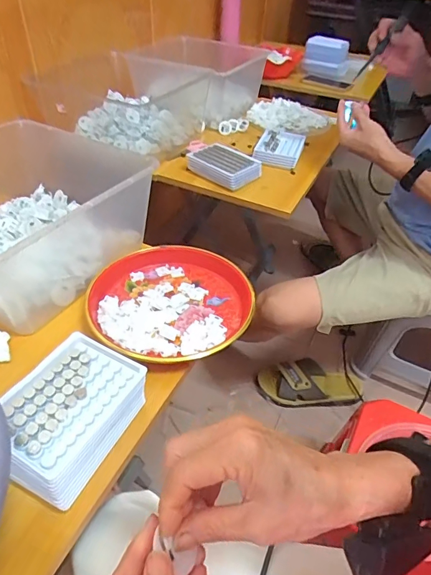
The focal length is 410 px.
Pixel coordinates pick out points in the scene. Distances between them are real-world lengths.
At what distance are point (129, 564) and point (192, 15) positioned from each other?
1371mm

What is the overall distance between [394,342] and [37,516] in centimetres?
86.1

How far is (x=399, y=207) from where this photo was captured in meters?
0.855

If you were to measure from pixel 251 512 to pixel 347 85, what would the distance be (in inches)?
55.03

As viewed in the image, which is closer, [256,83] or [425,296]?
[425,296]

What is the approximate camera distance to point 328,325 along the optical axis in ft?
2.600

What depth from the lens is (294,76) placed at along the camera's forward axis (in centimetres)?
129.3

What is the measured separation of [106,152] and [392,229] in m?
0.607

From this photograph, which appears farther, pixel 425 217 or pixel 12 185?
pixel 425 217

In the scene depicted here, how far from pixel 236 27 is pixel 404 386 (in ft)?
3.881

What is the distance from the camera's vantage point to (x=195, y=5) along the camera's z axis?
1165 millimetres

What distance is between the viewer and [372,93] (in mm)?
1732

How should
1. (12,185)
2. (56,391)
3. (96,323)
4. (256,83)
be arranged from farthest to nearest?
(256,83), (12,185), (96,323), (56,391)

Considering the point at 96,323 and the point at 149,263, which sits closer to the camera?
the point at 96,323

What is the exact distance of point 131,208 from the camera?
2.057ft

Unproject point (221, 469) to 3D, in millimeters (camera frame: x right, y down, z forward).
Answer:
(3, 104, 234)

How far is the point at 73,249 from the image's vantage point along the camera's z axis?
604 millimetres

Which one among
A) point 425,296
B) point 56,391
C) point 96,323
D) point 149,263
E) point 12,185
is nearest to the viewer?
point 56,391

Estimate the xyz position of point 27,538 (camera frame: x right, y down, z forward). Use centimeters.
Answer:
(-16.7, 22.3, 36.1)

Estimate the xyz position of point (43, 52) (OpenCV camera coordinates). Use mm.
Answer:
(-348, -476, 821)

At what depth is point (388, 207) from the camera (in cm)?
89.9

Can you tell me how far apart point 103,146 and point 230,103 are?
0.525 metres

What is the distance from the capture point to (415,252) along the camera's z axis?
0.830 metres
